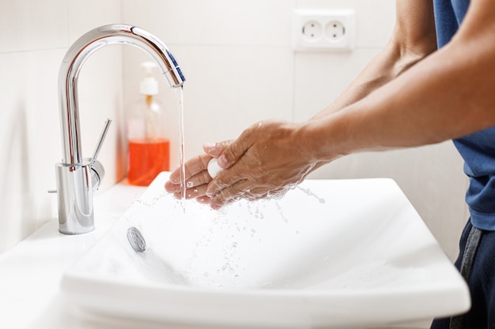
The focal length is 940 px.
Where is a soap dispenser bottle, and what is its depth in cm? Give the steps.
Position in the image: (147, 134)
Opposite edges: (145, 185), (149, 61)
Size in pixels = √((149 − 145)² + (185 − 61)²) = 124 px
Physical size ≈ 20.2 cm
Depth = focal length × physical size / size in pixels = 940 × 20.2 / 124 = 153.1 cm
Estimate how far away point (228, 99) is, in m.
1.565
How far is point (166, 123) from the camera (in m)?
1.572
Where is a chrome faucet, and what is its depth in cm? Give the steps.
Position in the image: (73, 162)
Opposite edges: (60, 231), (123, 24)
Size in pixels = √((123 − 60)² + (231 − 24)²) = 216 px
Physical size ≈ 28.0 cm
Depth = focal length × physical size / size in pixels = 940 × 28.0 / 216 = 121.9 cm
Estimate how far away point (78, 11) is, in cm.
136.8
